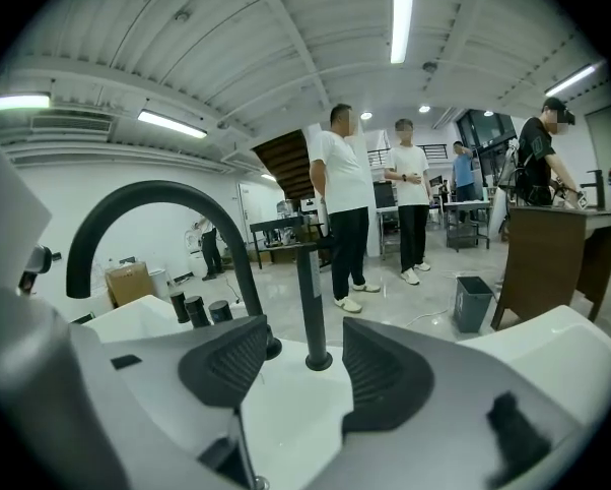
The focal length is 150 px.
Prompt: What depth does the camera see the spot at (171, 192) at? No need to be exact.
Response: 4 in

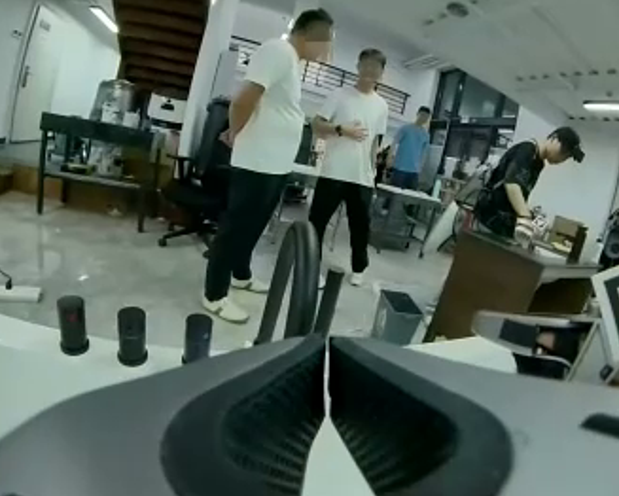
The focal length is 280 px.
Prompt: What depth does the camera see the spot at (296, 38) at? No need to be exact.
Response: 47 in

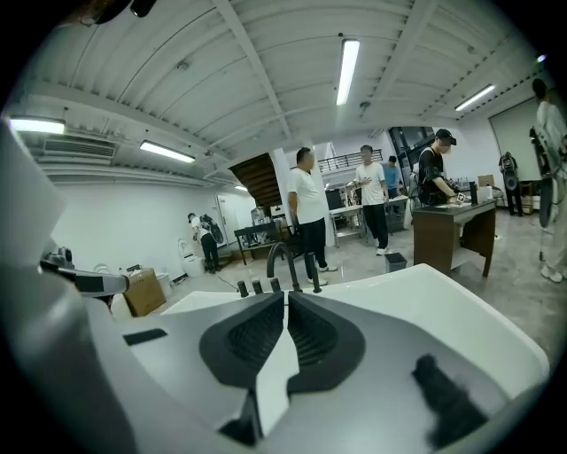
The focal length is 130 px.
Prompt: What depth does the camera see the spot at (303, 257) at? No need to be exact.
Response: 110 in

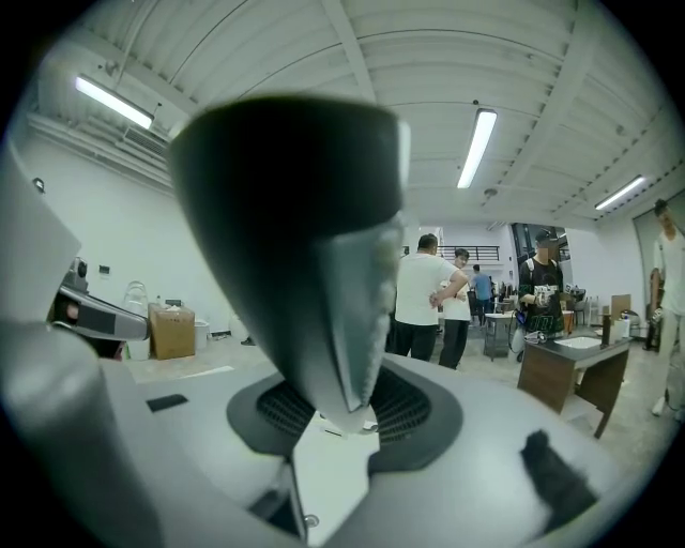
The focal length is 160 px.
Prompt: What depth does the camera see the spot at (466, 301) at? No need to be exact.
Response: 72 in

